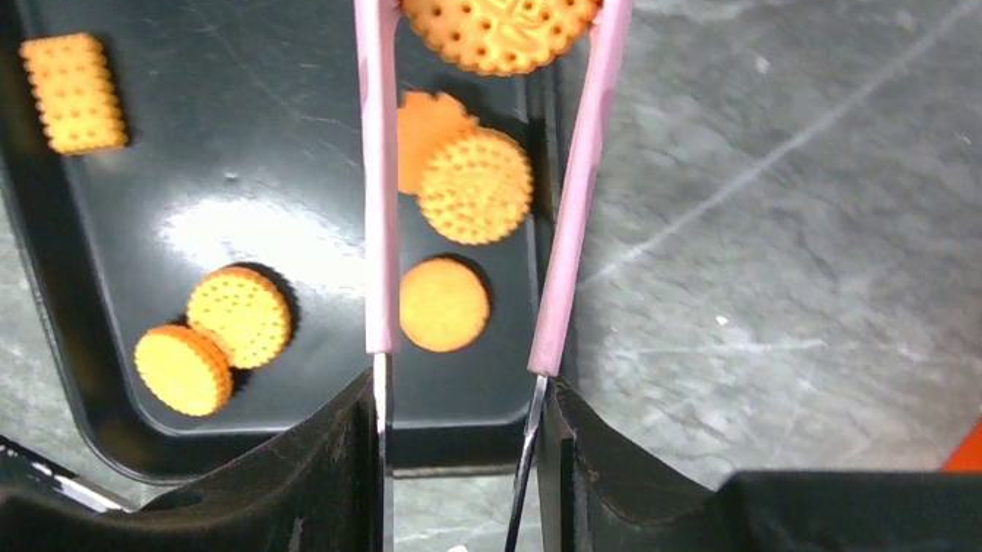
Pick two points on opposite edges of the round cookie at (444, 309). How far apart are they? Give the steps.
Physical size ≈ 4.4 cm
Edge pixels: (444, 258), (444, 352)
Size in pixels = 352 − 258 = 94 px
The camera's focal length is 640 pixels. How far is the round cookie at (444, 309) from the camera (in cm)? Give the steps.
Depth = focal length × physical size / size in pixels = 640 × 4.4 / 94 = 30.0 cm
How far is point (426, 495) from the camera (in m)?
0.329
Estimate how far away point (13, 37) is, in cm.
26.6
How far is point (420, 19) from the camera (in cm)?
13.3
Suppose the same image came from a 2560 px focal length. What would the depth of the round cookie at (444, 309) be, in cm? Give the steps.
Depth = focal length × physical size / size in pixels = 2560 × 4.4 / 94 = 119.8 cm
